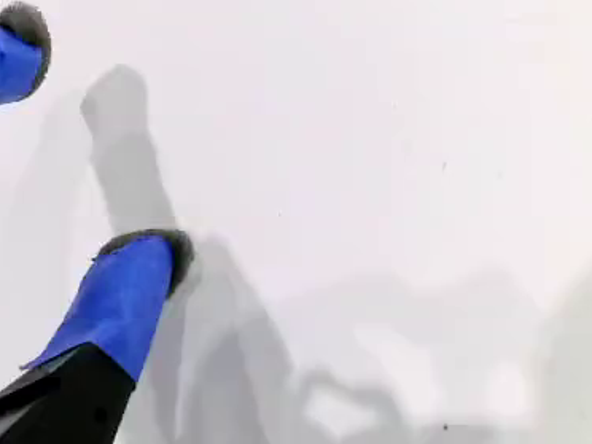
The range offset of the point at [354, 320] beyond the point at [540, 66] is 2.4 centimetres.
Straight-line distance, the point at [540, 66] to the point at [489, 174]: 2.2 centimetres.
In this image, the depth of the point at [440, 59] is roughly 14.4 centimetres.
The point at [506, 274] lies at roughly 14.5 centimetres from the camera.
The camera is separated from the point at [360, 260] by 15.7 centimetres.
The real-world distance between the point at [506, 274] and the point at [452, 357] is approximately 2.1 centimetres.
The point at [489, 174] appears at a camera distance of 14.3 centimetres.
